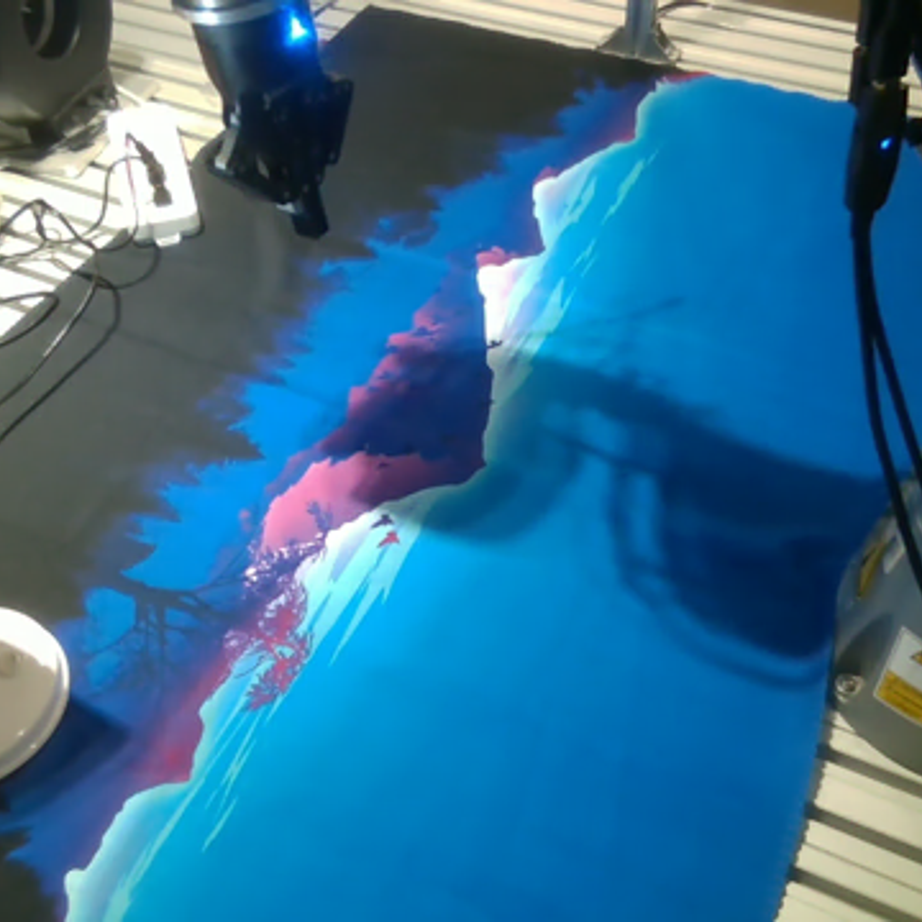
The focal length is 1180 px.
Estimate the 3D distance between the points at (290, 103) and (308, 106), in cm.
1.2
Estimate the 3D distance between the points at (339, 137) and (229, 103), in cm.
9.6
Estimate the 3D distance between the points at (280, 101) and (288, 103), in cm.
0.7
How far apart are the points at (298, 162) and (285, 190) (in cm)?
2.1
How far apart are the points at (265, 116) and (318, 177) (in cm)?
7.0
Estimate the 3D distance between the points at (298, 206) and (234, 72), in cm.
11.4
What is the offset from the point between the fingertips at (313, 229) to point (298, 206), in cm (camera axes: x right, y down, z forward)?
-0.7, -1.0, -3.1
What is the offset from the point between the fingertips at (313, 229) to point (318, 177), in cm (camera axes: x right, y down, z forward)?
0.8, -2.9, -3.2
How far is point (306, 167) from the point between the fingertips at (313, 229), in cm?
4.8
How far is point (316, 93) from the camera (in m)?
0.77
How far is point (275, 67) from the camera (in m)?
0.72
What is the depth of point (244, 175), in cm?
75.4
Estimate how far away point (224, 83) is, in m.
0.73
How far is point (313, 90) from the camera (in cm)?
76.9
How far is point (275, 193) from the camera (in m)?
0.78
